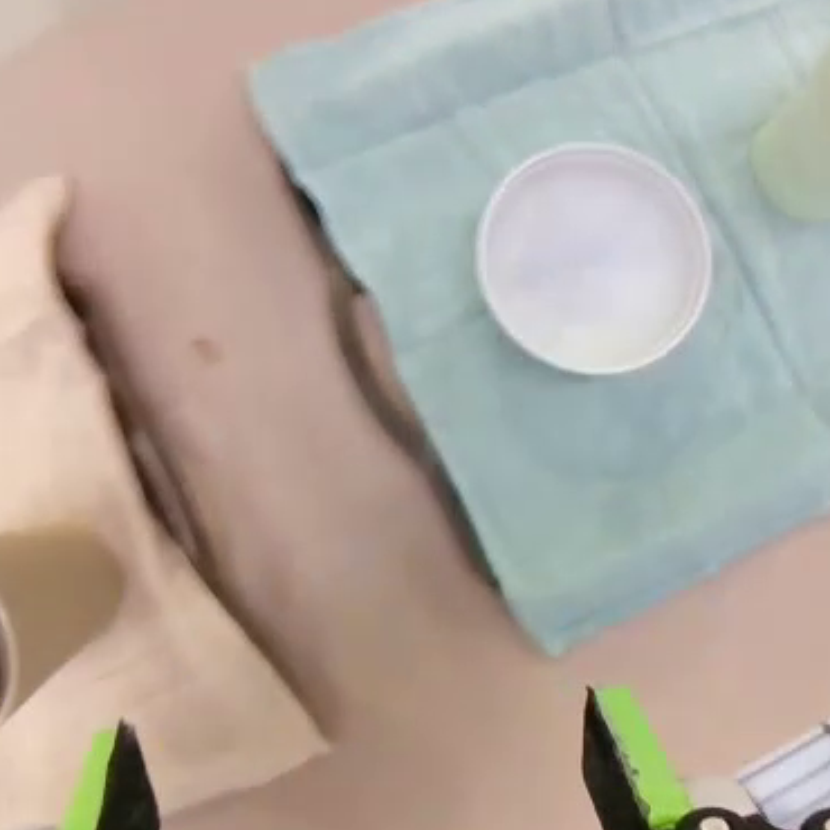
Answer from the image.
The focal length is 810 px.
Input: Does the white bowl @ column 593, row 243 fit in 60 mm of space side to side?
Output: nope
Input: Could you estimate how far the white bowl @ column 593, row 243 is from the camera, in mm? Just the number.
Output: 412
